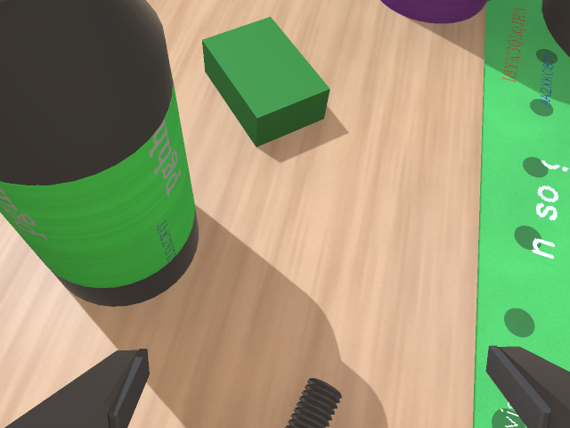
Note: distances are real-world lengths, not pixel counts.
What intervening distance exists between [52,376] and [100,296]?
0.025 metres

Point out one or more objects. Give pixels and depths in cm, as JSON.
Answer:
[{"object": "bottle", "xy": [62, 131], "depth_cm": 7.9}, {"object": "block", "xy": [264, 80], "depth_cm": 17.2}]

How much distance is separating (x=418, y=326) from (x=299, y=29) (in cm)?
13.3

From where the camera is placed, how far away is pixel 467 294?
0.154 meters

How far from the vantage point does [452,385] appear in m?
0.140

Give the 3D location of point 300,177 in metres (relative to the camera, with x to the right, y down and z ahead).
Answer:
(0.005, -0.013, 0.172)

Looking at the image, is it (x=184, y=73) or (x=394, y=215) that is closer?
(x=394, y=215)

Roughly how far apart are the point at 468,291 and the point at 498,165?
0.054 metres

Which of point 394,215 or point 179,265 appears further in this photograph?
point 394,215

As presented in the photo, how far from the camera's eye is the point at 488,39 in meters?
0.217

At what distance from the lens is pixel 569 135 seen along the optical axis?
0.192 meters

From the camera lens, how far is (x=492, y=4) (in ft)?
0.753

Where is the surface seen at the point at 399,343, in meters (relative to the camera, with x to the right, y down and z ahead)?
(0.033, 0.038, 0.145)

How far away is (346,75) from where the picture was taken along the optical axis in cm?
19.8

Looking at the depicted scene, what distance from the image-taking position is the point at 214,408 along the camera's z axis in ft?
0.434

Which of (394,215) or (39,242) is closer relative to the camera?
(39,242)

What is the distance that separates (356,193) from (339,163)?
0.044 ft

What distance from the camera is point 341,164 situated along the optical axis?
176 mm
